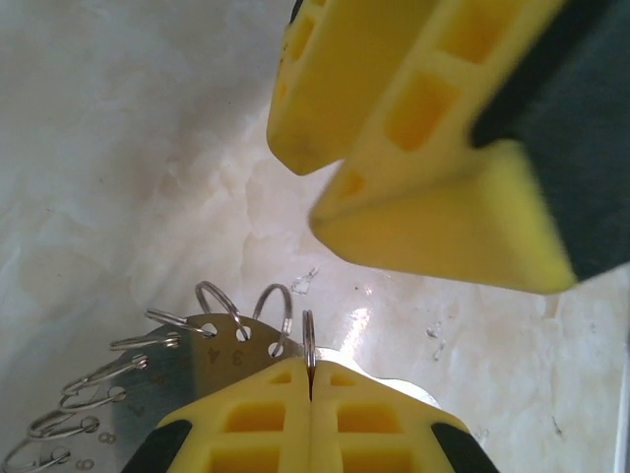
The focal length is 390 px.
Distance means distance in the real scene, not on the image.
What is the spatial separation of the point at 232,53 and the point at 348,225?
14.9 cm

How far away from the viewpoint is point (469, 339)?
7.72 inches

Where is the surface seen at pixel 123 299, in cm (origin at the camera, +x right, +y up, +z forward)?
(-6.5, -2.1, 13.6)

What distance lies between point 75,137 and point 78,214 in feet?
0.097

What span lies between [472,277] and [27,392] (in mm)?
133

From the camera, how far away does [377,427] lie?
7.2 cm

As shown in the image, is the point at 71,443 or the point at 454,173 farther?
the point at 71,443

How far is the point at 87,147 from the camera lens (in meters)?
0.143

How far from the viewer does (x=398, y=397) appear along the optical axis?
72 millimetres

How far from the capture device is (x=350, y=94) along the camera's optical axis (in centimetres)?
9.5

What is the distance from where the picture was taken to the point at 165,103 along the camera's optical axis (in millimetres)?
159

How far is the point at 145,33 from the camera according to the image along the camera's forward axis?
162mm

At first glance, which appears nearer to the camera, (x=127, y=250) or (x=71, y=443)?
(x=71, y=443)

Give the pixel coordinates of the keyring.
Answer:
(213, 357)

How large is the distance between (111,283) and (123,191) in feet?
0.113

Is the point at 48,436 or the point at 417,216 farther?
the point at 48,436

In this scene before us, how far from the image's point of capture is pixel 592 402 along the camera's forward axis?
0.223m

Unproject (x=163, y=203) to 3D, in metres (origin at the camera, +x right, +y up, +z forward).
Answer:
(-0.056, 0.014, 0.150)
